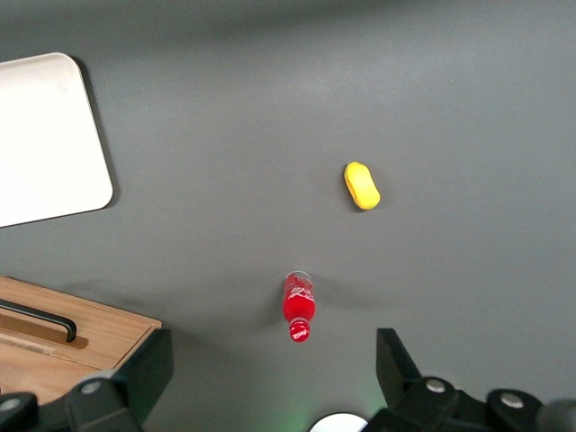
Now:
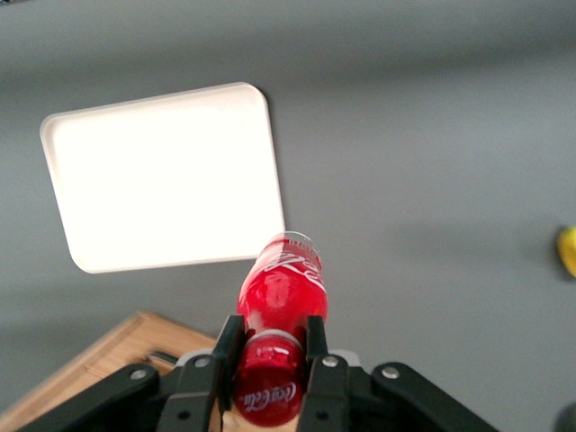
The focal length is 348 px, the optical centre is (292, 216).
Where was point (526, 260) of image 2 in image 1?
[321, 197]
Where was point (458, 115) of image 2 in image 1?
[248, 76]
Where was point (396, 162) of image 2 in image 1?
[201, 119]
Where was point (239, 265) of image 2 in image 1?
[77, 221]
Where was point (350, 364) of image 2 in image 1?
on the gripper
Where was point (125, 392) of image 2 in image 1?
on the gripper
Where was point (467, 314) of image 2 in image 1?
[280, 249]
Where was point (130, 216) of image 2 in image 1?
out of view
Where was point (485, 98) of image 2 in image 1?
[268, 60]
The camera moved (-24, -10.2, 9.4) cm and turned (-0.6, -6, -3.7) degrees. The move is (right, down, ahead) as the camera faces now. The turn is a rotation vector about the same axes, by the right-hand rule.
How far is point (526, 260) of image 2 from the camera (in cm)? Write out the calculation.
Match in image 1: (321, 197)
Lens distortion: small
Corrected for the turn = (321, 197) rotated by (0.6, 6, 3.7) degrees = (359, 196)
Disparity in x = 359 - 526 = -167 px
Pixels from centre = 359 - 292 = 67 px
Depth = (focal length * move right - pixels from centre * move ahead) / disparity = (348 * (-24) - 67 * 9.4) / (-167) = (-8352 - 629.8) / (-167) = -8981.8 / (-167) = 53.8 cm
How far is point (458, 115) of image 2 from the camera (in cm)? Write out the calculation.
Match in image 1: (248, 76)
Lens distortion: small
Corrected for the turn = (248, 76) rotated by (0.6, 6, 3.7) degrees = (294, 71)
Disparity in x = 294 - 458 = -164 px
Pixels from centre = 294 - 292 = 2 px
Depth = (focal length * move right - pixels from centre * move ahead) / disparity = (348 * (-24) - 2 * 9.4) / (-164) = (-8352 - 18.8) / (-164) = -8370.8 / (-164) = 51.0 cm
